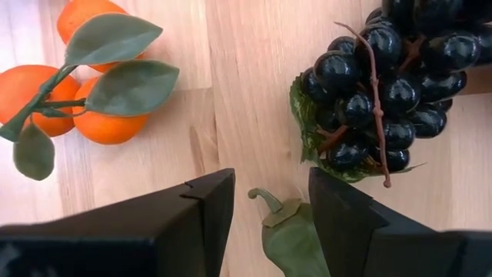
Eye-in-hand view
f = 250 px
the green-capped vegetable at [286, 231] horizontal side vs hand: Right.
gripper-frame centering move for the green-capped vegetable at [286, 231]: Right by 11 millimeters, down by 37 millimeters.
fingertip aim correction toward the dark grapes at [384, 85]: Right by 48 millimeters, up by 40 millimeters.
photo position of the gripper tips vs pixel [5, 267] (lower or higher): Higher.
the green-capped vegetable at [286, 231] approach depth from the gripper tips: 11 millimeters.
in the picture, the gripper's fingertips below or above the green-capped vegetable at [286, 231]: Above.
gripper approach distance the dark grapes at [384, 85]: 10 millimeters.
